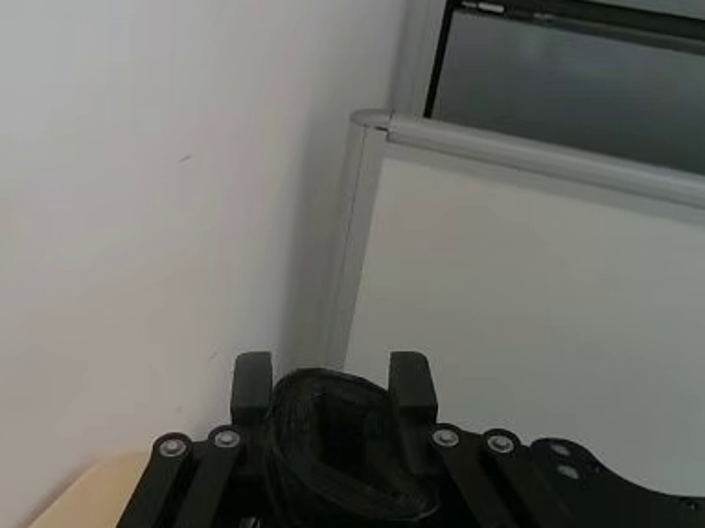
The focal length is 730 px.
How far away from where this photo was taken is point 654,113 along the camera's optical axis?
0.782 m

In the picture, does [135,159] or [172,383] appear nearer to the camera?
[135,159]

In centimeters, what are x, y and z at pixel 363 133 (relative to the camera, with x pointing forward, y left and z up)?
(64.7, -0.9, 11.4)

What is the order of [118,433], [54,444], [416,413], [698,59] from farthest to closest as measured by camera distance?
[698,59]
[118,433]
[54,444]
[416,413]

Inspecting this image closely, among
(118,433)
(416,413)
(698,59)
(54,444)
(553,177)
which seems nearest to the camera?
(416,413)

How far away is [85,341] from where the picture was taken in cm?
36.4

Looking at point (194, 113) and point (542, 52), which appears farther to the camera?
point (542, 52)

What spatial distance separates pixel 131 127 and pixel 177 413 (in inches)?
9.04

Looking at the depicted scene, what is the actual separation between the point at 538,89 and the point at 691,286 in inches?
11.21

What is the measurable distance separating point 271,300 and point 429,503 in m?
0.505

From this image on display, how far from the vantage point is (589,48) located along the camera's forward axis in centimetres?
77.6

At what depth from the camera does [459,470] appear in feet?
0.481

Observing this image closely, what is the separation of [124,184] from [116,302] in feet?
0.217

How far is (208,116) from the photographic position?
427mm

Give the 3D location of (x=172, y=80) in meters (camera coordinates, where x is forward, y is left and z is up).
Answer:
(0.376, 0.093, 0.095)

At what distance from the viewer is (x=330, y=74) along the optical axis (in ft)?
2.022

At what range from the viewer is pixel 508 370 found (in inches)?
27.22

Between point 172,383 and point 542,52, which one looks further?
point 542,52

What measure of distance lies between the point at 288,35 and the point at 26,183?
263mm

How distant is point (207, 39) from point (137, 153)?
80 millimetres

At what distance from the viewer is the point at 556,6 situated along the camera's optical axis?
2.525 ft

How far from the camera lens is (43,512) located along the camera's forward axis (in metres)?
0.364

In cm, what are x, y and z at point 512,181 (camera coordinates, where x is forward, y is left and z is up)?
(63.8, -13.6, 7.0)
